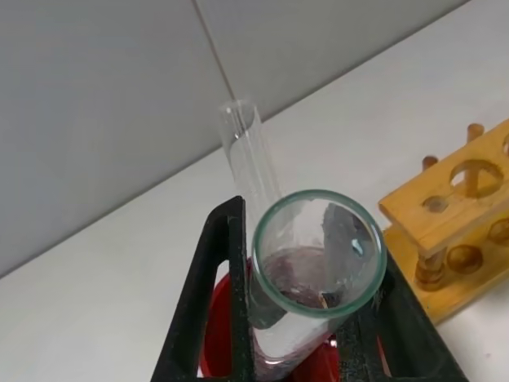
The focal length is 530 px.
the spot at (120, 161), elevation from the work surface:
3.8 cm
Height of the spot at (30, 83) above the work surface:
12.5 cm
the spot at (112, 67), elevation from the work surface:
10.7 cm
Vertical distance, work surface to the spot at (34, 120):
10.3 cm
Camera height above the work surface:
29.1 cm
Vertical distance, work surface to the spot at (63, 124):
9.0 cm
